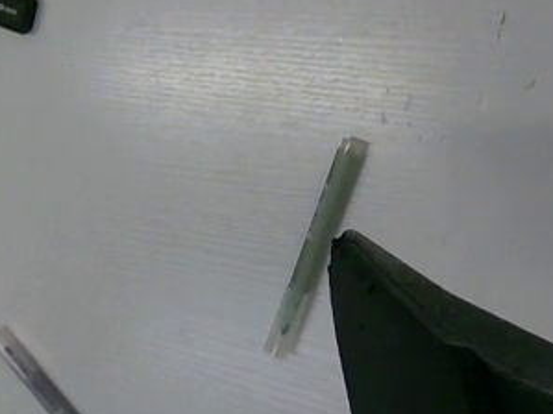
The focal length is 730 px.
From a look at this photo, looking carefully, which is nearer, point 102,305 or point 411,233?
point 411,233

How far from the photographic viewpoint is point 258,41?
0.364 m

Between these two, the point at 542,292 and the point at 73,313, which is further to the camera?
the point at 73,313

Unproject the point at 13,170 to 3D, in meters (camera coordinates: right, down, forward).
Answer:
(-0.164, -0.022, 0.437)

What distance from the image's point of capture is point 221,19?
36.9cm

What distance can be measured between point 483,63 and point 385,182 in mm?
69

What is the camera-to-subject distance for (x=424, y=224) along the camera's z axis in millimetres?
351

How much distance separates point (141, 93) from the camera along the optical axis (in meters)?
0.394

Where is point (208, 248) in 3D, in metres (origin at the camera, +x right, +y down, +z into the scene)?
(-0.038, 0.022, 0.396)

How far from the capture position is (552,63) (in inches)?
12.55

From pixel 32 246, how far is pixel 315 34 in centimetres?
22.2

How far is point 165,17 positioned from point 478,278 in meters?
0.203

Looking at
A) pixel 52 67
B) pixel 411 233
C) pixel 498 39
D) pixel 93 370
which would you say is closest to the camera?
pixel 498 39

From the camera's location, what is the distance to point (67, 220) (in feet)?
1.406

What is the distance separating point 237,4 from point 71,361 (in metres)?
0.241

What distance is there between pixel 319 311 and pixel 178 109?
0.422ft

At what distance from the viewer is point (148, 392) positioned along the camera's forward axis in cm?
42.8

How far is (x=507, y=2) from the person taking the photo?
32.0cm

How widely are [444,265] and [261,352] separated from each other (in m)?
0.109

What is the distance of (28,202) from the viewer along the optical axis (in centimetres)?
43.8

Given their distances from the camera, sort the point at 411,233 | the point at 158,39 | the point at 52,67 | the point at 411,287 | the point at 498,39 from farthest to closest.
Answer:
the point at 52,67 → the point at 158,39 → the point at 411,233 → the point at 498,39 → the point at 411,287

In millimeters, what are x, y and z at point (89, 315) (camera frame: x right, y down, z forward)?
(-113, 65, 435)

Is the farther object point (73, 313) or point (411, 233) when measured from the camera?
point (73, 313)
